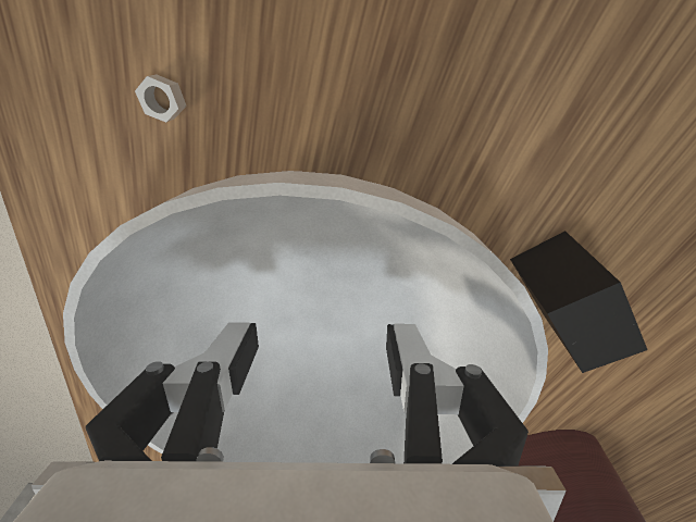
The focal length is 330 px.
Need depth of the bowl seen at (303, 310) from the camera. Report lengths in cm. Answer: 17.2
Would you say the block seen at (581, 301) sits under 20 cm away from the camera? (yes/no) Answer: yes
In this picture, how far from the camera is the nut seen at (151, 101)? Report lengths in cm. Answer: 11.8
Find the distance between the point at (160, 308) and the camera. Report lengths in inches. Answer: 5.4
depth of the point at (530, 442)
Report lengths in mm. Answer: 236
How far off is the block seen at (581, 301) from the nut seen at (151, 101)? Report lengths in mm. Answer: 173
